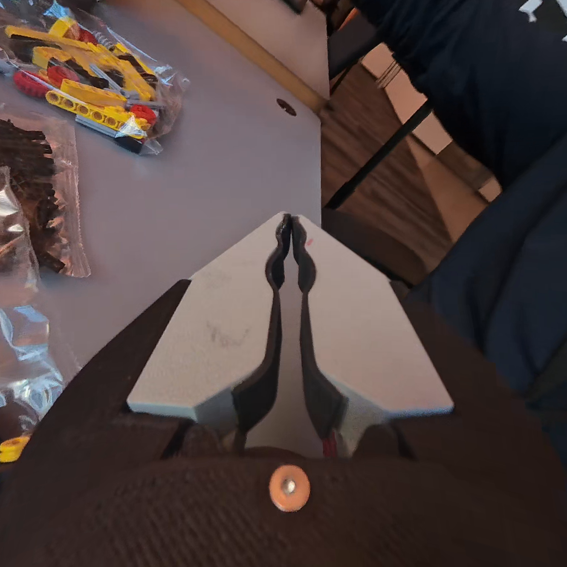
Work out how far the surface at (519, 36) is from the grey table located at (221, 149).
(1) 18.6 centimeters
(2) 31.7 centimeters
-> 2
Tell me the distance from the camera to the grey table located at (221, 149).
(1) 159.2 centimeters
(2) 90.6 centimeters
(3) 29.4 centimeters
(4) 51.6 centimeters
-> 3
Let me know the depth of the surface at (15, 372).
(1) 6.1 centimeters
(2) 12.6 centimeters
(3) 8.8 centimeters
(4) 18.2 centimeters
-> 2
What's nearer the camera in this picture, the surface at (383, 264) or the surface at (497, 280)?
(1) the surface at (383, 264)
(2) the surface at (497, 280)
-> 2
